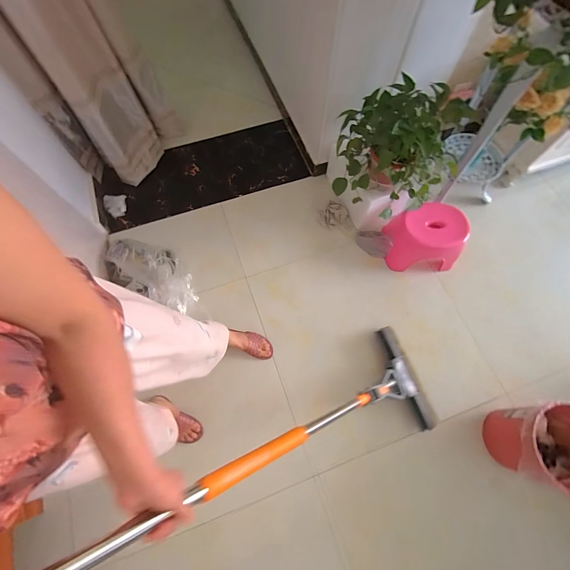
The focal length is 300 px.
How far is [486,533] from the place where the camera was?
35.39 inches

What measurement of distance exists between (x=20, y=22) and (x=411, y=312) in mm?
1539

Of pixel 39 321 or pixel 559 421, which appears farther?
pixel 559 421

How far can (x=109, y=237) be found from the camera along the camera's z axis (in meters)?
1.304

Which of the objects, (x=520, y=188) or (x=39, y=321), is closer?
(x=39, y=321)

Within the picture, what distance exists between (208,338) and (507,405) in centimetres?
105.6

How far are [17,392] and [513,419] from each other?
1.272 m

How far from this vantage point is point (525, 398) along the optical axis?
1032mm

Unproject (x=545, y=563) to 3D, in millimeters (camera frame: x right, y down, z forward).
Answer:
(738, 790, 838)

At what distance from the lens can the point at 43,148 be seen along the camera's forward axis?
1076 millimetres

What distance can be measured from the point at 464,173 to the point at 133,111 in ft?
4.448

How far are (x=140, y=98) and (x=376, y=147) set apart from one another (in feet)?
3.268

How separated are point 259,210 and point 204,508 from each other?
45.19 inches

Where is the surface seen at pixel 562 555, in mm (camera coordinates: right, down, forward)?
(782, 762, 834)

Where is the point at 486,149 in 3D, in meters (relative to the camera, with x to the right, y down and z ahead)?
(0.774, -0.521, 1.137)

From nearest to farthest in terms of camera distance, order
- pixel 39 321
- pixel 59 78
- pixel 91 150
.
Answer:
pixel 39 321 < pixel 59 78 < pixel 91 150

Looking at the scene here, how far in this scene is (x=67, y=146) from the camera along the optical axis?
118.4cm

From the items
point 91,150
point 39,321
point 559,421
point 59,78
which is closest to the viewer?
point 39,321

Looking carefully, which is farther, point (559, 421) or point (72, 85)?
point (72, 85)

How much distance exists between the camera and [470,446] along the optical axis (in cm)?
101.1

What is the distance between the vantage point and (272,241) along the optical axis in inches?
52.73

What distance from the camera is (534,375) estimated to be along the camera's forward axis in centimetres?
105.6

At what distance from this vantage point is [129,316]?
0.477 m
